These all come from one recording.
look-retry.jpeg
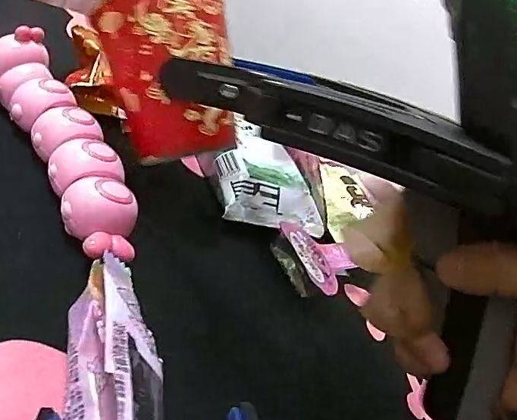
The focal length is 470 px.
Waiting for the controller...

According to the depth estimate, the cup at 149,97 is 20.3 cm from the camera.
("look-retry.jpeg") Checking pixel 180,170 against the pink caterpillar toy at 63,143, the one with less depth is the pink caterpillar toy at 63,143.
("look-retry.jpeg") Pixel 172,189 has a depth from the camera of 25.6 cm.
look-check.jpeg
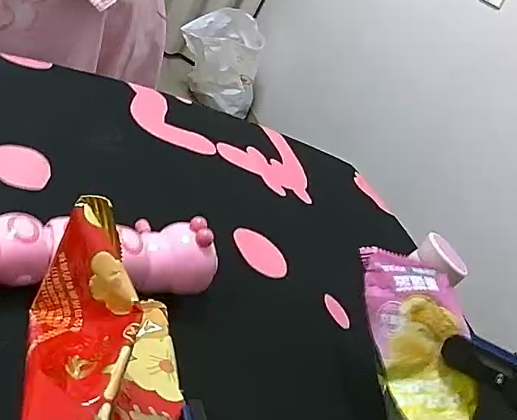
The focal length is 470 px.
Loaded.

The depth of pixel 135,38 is 50.4 cm.
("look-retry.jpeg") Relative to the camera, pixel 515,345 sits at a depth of 17.8 cm.
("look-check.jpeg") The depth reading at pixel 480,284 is 86.8 cm.
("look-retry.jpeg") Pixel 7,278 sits 13.8 cm from the camera.
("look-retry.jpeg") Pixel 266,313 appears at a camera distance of 23.0 cm.
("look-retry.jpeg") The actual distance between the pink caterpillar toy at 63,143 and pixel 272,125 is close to 9.1 cm.
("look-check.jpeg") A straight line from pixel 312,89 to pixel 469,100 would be 70.8 cm long.
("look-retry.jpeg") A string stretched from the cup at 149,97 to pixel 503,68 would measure 14.7 cm.
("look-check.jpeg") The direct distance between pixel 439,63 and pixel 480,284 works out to 56.4 cm.
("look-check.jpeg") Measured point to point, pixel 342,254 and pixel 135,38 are 33.1 cm apart.
